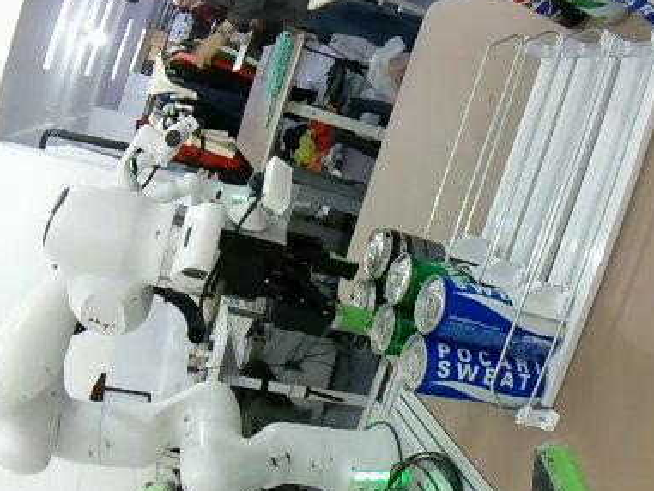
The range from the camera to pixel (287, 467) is 1.020 m.
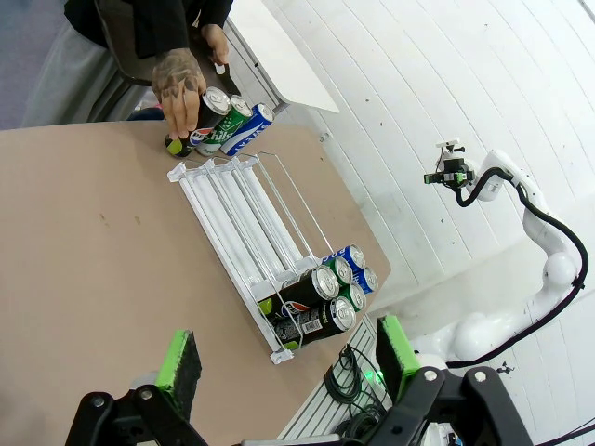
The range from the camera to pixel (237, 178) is 0.690 m.
